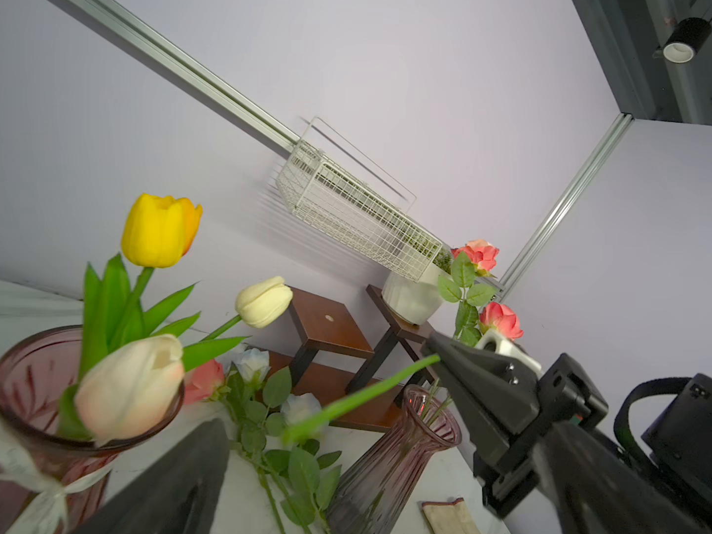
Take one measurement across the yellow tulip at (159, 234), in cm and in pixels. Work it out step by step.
Actual size: about 4.4 cm
Edges: (151, 266), (169, 196)
Apparent size = sqrt((169 - 151)^2 + (266 - 196)^2) = 72 px
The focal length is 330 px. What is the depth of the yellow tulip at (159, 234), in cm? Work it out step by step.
Distance from the camera = focal length * actual size / apparent size = 330 * 4.4 / 72 = 20.2 cm
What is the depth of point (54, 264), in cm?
49.9
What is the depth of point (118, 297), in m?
0.224
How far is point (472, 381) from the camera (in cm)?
21.6
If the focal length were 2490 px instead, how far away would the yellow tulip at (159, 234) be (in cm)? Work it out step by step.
Distance from the camera = focal length * actual size / apparent size = 2490 * 4.4 / 72 = 152.2 cm
